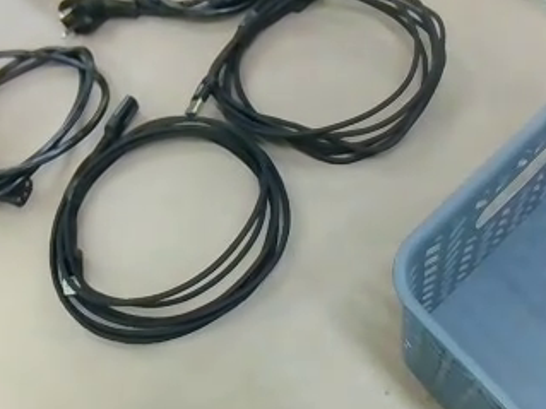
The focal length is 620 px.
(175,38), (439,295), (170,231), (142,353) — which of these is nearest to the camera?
(439,295)

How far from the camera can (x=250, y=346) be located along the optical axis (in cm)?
37.8

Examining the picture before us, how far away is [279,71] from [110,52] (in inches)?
5.91

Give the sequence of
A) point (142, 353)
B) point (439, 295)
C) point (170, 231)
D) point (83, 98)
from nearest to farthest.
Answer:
point (439, 295)
point (142, 353)
point (170, 231)
point (83, 98)

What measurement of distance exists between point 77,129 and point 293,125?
17.5 centimetres

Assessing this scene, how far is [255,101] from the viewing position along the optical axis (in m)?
0.46

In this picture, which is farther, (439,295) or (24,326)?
(24,326)

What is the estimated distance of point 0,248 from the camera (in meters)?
0.44

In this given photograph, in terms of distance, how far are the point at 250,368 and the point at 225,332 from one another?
0.095 feet

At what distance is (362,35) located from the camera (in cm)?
48.0

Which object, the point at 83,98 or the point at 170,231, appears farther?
the point at 83,98

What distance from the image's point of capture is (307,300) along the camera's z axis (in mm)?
388

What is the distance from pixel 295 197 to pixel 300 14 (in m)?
0.17

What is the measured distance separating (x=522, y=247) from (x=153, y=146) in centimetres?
27.2

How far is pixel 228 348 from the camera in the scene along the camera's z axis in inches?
14.95

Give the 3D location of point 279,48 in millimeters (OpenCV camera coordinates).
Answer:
(6, -124, 483)

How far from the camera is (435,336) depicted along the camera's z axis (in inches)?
9.69

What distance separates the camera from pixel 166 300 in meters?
0.39

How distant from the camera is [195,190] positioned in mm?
435

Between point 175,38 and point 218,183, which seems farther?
point 175,38

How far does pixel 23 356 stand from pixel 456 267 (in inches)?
11.43

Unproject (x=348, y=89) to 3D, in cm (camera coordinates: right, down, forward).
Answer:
(5.6, -8.6, 45.7)

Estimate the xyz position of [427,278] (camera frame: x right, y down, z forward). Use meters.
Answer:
(0.079, 0.036, 0.307)
